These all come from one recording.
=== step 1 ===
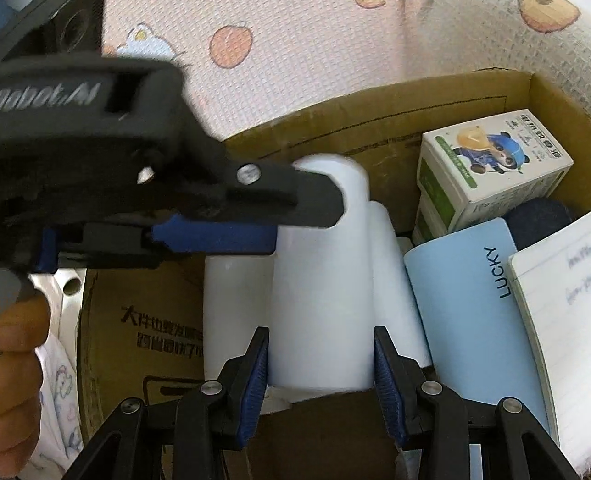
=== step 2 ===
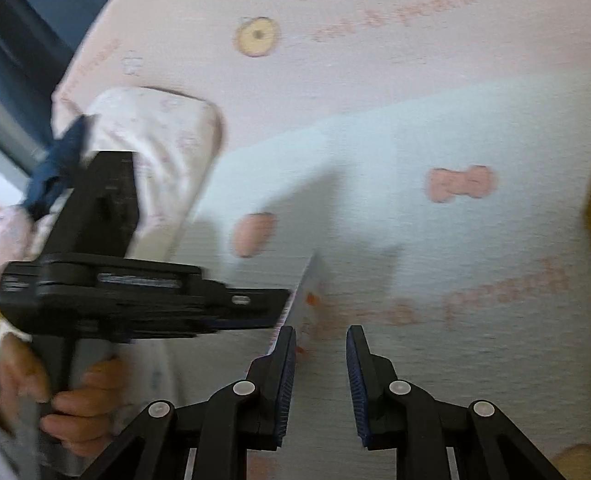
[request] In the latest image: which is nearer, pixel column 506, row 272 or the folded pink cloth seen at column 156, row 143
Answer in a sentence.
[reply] From the camera's viewpoint, the closer of pixel column 506, row 272 and the folded pink cloth seen at column 156, row 143 is pixel column 506, row 272.
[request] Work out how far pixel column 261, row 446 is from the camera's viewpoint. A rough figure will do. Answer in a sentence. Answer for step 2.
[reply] Relative to the camera, pixel column 261, row 446 sits at a depth of 0.06 m.
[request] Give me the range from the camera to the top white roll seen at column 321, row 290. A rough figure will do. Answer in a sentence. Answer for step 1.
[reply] The camera sees the top white roll seen at column 321, row 290 at a depth of 0.10 m.
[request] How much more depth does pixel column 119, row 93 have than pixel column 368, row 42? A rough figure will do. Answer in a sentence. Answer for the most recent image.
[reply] Seen from the camera, pixel column 119, row 93 lies further off than pixel column 368, row 42 by about 0.12 m.
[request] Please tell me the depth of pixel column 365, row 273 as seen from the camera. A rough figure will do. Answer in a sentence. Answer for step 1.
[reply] Pixel column 365, row 273 lies at roughly 0.11 m from the camera.
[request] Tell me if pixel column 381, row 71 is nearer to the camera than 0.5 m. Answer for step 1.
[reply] Yep
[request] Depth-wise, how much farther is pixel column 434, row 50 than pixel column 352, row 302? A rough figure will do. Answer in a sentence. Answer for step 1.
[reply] Subtracting the depth of pixel column 352, row 302 from that of pixel column 434, row 50 gives 0.12 m.
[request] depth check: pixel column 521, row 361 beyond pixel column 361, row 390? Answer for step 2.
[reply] Yep
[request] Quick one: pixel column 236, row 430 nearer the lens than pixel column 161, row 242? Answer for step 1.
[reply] Yep
